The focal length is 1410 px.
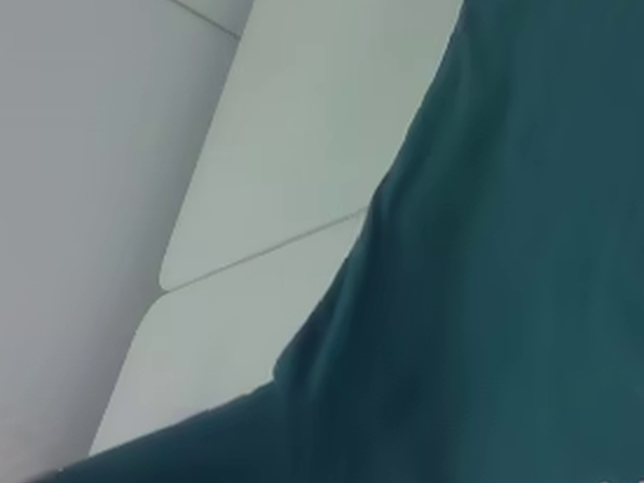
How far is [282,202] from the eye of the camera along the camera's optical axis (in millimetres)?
808

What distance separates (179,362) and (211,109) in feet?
0.804

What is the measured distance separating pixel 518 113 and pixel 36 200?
431 millimetres

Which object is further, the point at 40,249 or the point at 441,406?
the point at 40,249

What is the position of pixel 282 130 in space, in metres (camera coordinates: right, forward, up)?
(-0.024, 0.861, 0.068)

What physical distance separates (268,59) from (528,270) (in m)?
0.434

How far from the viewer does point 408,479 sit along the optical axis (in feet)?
1.798

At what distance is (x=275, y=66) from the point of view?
923 millimetres

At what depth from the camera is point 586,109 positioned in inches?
22.17

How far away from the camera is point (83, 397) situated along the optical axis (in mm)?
940

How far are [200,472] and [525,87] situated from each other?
21.3cm

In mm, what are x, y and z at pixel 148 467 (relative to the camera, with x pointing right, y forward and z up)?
(-69, 575, -89)

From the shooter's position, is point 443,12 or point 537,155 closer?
point 537,155

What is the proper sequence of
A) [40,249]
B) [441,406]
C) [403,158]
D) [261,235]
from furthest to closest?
[40,249]
[261,235]
[403,158]
[441,406]

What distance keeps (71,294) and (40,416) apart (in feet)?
0.264

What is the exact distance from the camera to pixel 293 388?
61.4cm

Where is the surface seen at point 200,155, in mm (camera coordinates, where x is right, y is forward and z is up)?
(-84, 975, 59)

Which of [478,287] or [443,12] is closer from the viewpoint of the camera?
[478,287]

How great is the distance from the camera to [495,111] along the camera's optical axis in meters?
0.627

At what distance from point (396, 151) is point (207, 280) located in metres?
0.201

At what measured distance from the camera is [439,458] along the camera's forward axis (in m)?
0.540

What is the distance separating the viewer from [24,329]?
92.6 centimetres

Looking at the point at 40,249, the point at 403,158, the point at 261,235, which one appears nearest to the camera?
the point at 403,158
